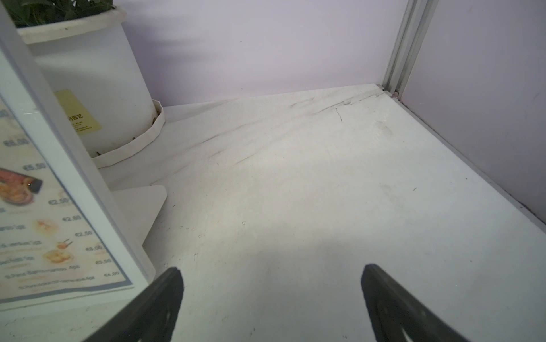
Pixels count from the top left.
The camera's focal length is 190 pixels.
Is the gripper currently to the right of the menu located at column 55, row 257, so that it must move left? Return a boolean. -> true
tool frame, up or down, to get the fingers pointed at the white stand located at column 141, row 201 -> It's down.
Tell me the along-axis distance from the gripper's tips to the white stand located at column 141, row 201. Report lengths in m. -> About 0.109 metres.
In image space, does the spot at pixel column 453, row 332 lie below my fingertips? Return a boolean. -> True.
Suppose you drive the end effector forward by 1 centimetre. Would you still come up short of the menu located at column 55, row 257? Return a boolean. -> true
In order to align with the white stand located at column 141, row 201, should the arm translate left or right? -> Left for the white stand located at column 141, row 201.
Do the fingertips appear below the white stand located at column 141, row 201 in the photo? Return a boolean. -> True.
